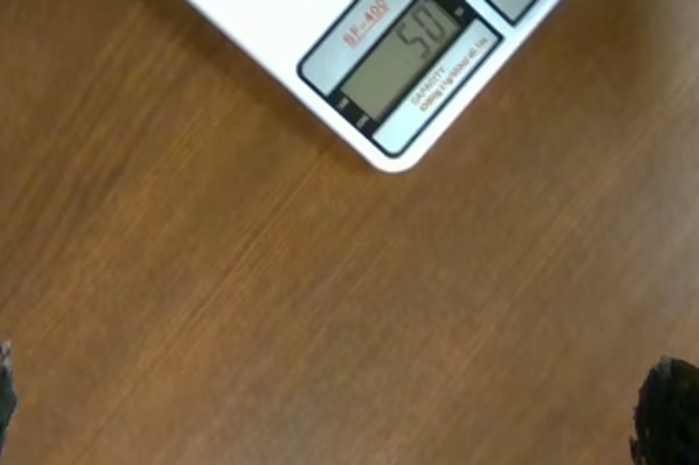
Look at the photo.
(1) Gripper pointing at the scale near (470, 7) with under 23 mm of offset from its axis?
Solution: Nope
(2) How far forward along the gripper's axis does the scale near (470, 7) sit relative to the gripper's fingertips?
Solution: 200 mm
